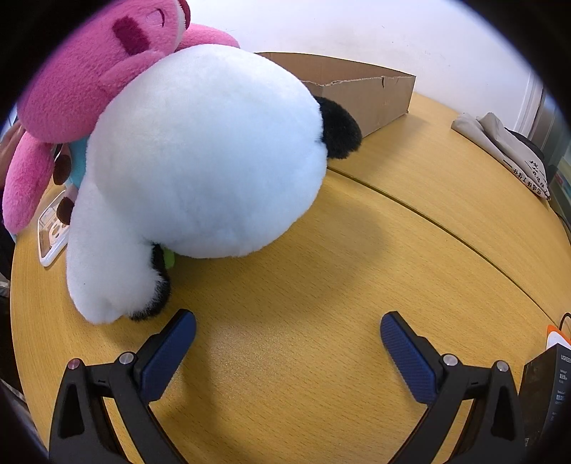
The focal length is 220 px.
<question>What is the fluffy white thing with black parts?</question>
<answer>It is a plush toy.</answer>
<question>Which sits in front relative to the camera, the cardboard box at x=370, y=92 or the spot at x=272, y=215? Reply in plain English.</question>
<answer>the spot at x=272, y=215</answer>
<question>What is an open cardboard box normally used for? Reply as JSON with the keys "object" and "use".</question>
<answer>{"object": "cardboard box", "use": "storing or carrying things"}</answer>
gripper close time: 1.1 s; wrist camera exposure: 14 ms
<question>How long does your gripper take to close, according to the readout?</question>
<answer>Your gripper close time is 1.1 s.</answer>
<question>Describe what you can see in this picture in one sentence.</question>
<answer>Your two gripper fingers are over a wooden-looking table that holds white and pink plush toys, an open cardboard box, some folded grey fabric and a few other items.</answer>
